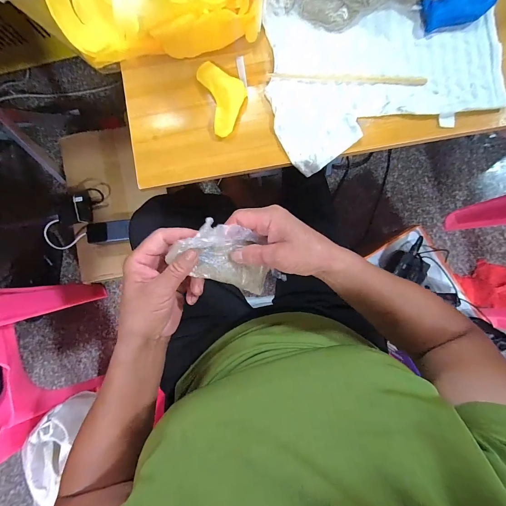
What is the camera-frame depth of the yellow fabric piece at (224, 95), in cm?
38.1
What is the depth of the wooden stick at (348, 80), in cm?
37.9
